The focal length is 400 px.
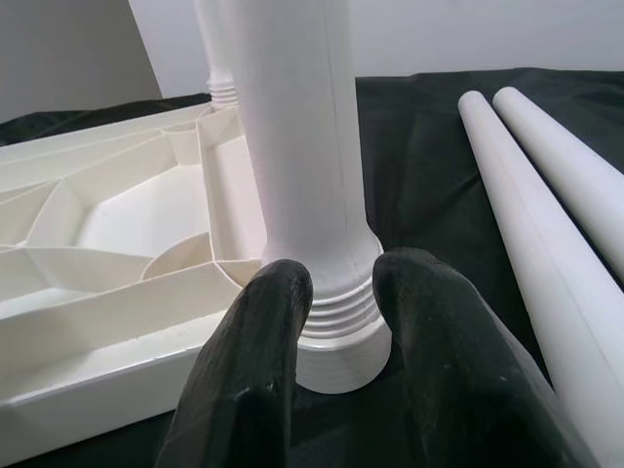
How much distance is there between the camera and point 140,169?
0.334 metres

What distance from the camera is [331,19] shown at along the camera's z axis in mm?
94

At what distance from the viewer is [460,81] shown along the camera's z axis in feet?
1.344

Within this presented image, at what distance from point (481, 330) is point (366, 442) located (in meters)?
0.081

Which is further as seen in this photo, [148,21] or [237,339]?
[148,21]

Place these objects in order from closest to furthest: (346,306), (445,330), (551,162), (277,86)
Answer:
(445,330) < (277,86) < (346,306) < (551,162)

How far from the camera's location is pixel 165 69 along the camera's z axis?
557 millimetres

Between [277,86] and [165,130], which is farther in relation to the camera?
[165,130]

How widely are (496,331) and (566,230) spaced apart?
125 mm

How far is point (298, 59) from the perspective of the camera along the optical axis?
0.314ft

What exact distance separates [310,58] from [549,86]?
0.362m

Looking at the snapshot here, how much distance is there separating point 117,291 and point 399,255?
110 millimetres

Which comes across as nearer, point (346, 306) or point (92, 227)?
point (346, 306)

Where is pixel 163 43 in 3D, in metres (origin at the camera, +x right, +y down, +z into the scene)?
(-0.206, -0.254, 0.537)

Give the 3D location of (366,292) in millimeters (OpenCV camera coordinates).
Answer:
(17, 21, 131)

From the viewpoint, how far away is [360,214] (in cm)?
12.7

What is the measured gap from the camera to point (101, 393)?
13.4 centimetres

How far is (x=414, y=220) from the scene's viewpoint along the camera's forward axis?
0.228 metres

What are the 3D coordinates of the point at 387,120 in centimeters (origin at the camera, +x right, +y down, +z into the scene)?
(6.8, -9.9, 36.0)

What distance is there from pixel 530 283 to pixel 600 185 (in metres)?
0.074

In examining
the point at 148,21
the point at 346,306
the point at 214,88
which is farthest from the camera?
the point at 148,21

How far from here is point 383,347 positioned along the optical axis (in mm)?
137

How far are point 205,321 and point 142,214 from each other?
157 millimetres
